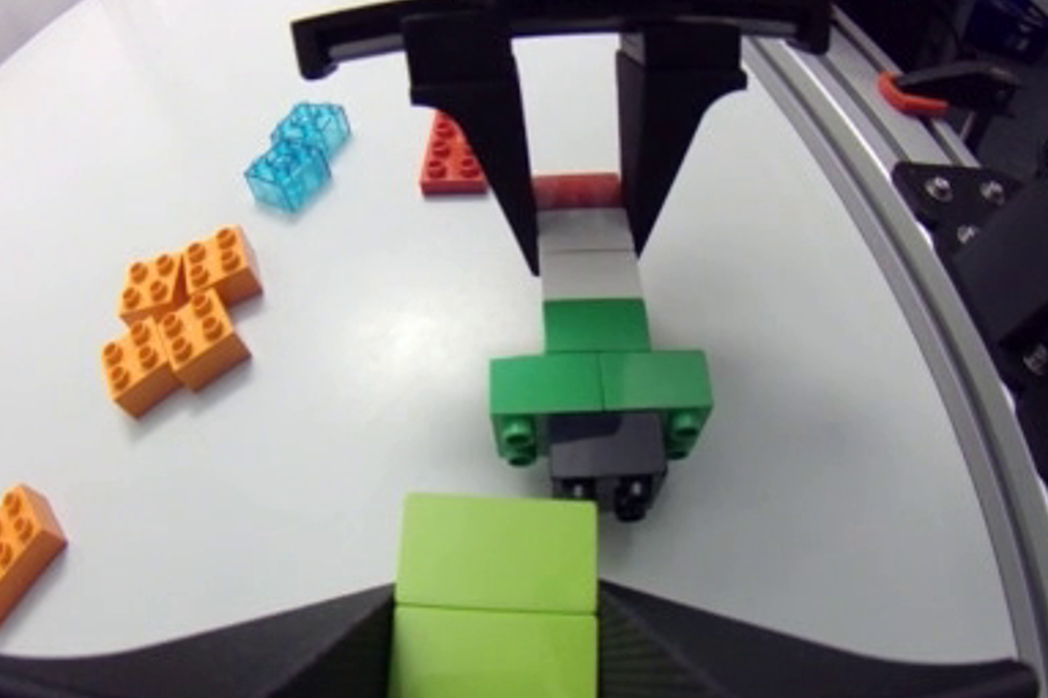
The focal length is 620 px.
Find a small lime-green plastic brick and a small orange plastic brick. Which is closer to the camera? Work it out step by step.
Small lime-green plastic brick: at (496, 548), depth ≈ 10.0 cm
Small orange plastic brick: at (15, 546), depth ≈ 20.5 cm
Compare the depths: 10.0 < 20.5
Answer: small lime-green plastic brick
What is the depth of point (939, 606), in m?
0.179
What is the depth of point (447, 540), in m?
0.101
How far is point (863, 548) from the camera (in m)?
0.193
